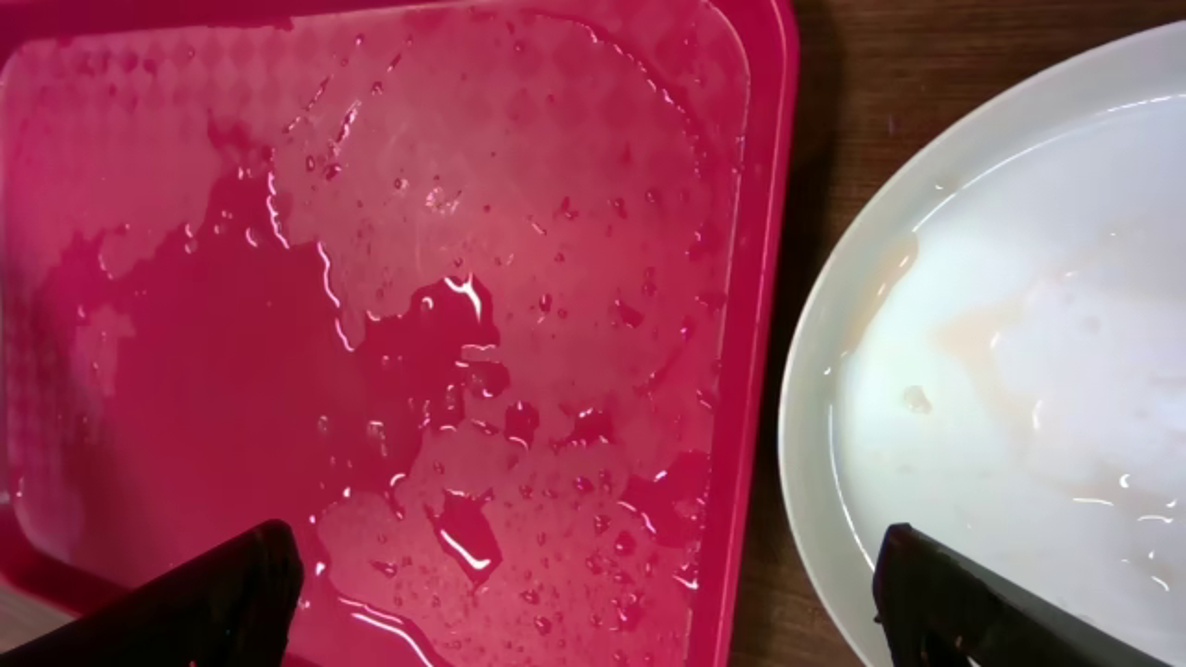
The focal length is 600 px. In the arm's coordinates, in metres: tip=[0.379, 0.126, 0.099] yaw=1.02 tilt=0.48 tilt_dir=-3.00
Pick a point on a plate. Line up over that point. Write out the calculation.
Plate: pixel (1038, 391)
Going straight down, the gripper lands at: (692, 419)
Error right in the image ≈ 0.092 m
Error up in the image ≈ 0.016 m
Image right, in the arm's axes = (cos(yaw), sin(yaw)) = (cos(1.02), sin(1.02)) = (0.523, 0.852)
Image up, in the arm's axes = (-sin(yaw), cos(yaw)) = (-0.852, 0.523)
Move = error right × image right + error up × image up = 0.092 × (0.523, 0.852) + 0.016 × (-0.852, 0.523) = (0.034, 0.087) m
New position = tip + move = (0.379, 0.126) + (0.034, 0.087) = (0.413, 0.213) m
Length of the move = √(0.034² + 0.087²) = 0.093 m
Lined up before moving (within 0.02 m)? 0.093 ≥ 0.02, so no
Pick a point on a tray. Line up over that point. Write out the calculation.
Tray: pixel (373, 223)
Going straight down, the gripper lands at: (692, 419)
Error right in the image ≈ -0.124 m
Error up in the image ≈ 0.067 m
Image right, in the arm's axes = (cos(yaw), sin(yaw)) = (cos(1.02), sin(1.02)) = (0.523, 0.852)
Image up, in the arm's axes = (-sin(yaw), cos(yaw)) = (-0.852, 0.523)
Move = error right × image right + error up × image up = -0.124 × (0.523, 0.852) + 0.067 × (-0.852, 0.523) = (-0.122, -0.071) m
New position = tip + move = (0.379, 0.126) + (-0.122, -0.071) = (0.257, 0.055) m
Length of the move = √((-0.122)² + (-0.071)²) = 0.141 m
Lined up before moving (within 0.02 m)? 0.141 ≥ 0.02, so no
